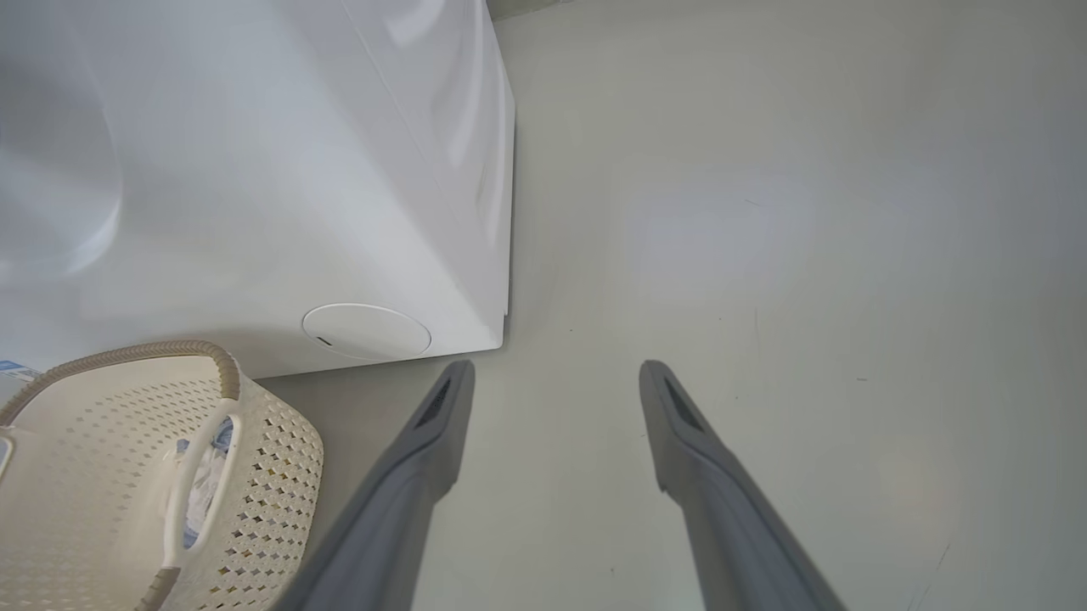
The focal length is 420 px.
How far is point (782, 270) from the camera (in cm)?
38.5
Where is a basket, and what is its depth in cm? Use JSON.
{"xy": [272, 458], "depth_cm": 32.4}
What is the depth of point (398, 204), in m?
0.240
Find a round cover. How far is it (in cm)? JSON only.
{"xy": [365, 331], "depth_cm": 36.2}
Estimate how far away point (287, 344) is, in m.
0.382
